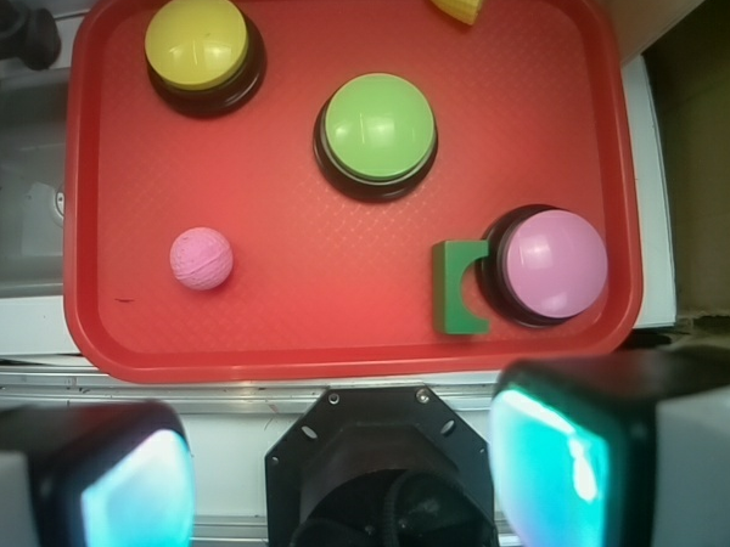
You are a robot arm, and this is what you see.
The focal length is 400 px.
Camera distance of the spot at (201, 48) in centimeters? No need to be exact. Leave out the unit. -> 27
what is distance between the ball located at (203, 258) and the spot at (483, 5)
Report lengths in centimeters. No need to be exact. Leave out the unit. -> 30
The spot at (483, 5) and the ball located at (203, 258): which one is nearer to the camera? -> ball located at (203, 258)
what is distance of the spot at (357, 317) to the camera
Report lengths in centimeters. No need to be exact. Leave out the unit. -> 29
How far apart, point to point, are the spot at (357, 317) and the spot at (101, 4) in centimeters? No need to be exact. Leave out the unit. -> 32
